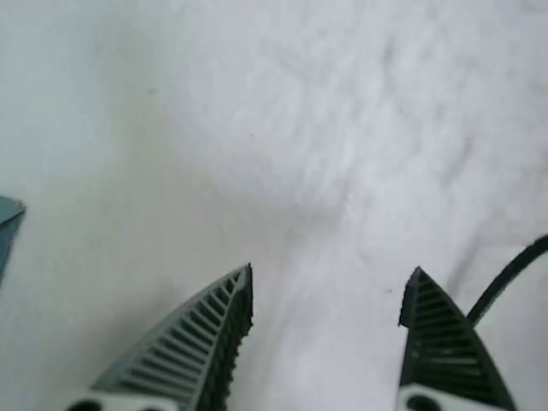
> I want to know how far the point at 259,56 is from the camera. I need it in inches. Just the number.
6.2
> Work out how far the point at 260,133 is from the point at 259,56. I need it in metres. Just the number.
0.031
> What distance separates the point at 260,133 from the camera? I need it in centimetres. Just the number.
15.6
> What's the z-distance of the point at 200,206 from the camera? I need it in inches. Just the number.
6.3
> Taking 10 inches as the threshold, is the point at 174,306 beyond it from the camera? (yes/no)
No
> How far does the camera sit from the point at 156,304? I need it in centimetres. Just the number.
16.2
